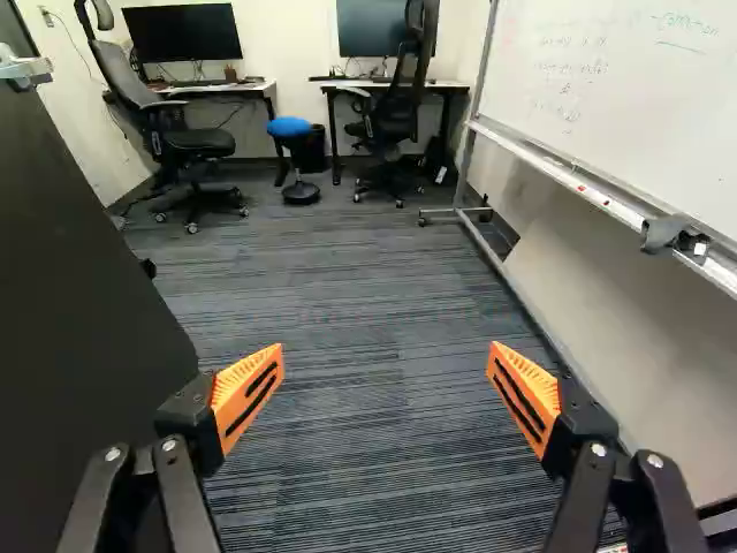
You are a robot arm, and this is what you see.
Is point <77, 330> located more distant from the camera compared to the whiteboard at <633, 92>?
No.
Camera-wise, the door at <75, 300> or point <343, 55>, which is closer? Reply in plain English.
The door at <75, 300> is in front.
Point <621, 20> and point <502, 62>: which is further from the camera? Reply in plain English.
Probably point <502, 62>.
